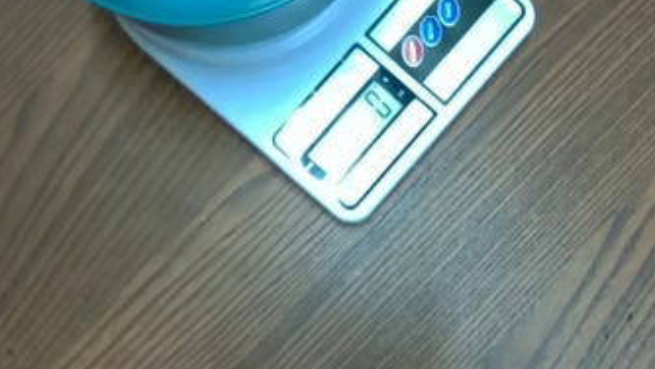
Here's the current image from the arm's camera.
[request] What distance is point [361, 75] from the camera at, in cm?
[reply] roughly 33.2 centimeters
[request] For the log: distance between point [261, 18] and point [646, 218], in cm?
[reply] roughly 21.8 centimeters
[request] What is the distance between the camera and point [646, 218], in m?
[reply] roughly 0.323 meters
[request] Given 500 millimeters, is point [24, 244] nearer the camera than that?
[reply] yep
